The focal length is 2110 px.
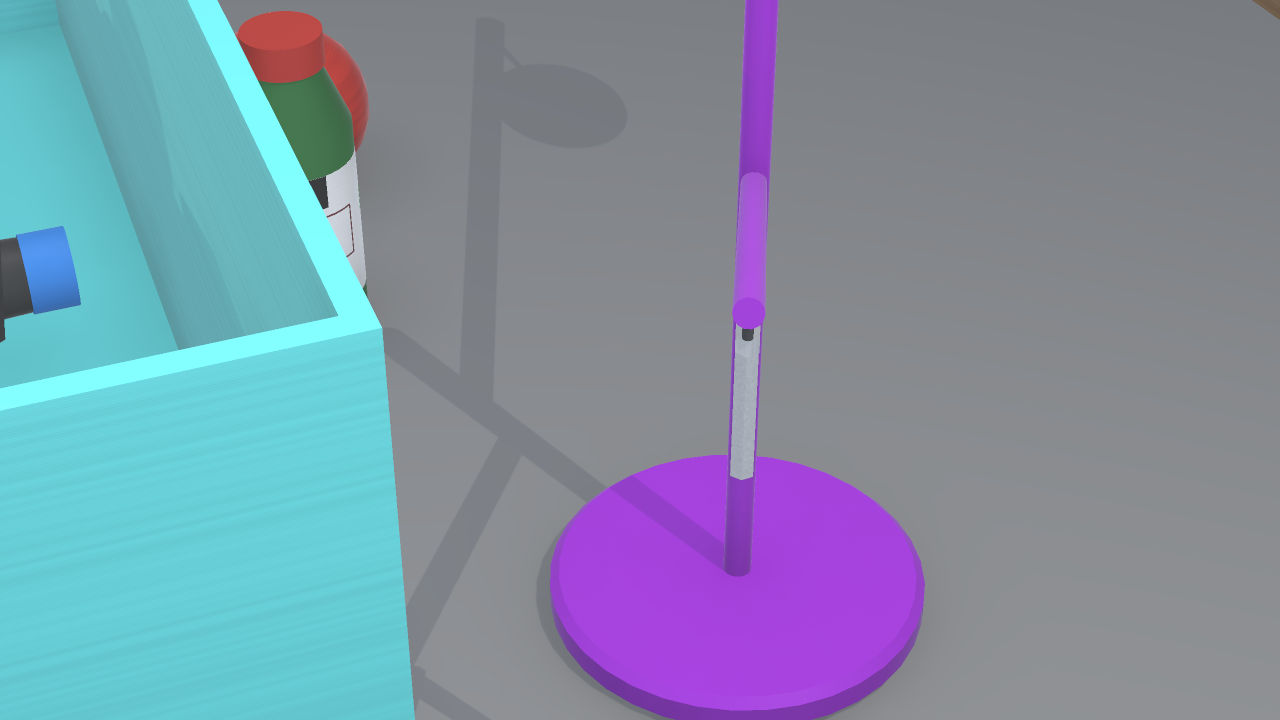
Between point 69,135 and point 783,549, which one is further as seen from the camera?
point 69,135

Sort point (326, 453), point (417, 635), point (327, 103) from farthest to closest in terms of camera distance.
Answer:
point (327, 103) → point (417, 635) → point (326, 453)

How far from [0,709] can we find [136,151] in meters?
0.36

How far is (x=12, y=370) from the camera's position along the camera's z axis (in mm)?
793

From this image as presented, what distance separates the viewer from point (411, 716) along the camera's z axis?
0.52 m

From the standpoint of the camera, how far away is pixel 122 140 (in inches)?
32.86

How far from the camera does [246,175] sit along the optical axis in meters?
0.53

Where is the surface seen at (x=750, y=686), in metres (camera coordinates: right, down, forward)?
(0.034, 0.100, 0.647)

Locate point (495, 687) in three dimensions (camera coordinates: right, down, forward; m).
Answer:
(-0.046, 0.103, 0.666)

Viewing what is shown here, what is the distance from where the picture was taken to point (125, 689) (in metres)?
0.48

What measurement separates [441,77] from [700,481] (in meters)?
0.33

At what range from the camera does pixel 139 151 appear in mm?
779

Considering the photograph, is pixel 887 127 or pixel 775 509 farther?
pixel 887 127

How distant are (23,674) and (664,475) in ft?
1.00

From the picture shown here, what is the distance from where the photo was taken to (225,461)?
0.45m

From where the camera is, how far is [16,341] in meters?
0.81

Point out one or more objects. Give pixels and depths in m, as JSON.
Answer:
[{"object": "hex key", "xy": [744, 404], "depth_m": 0.512}]

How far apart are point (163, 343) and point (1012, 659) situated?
34.4 cm
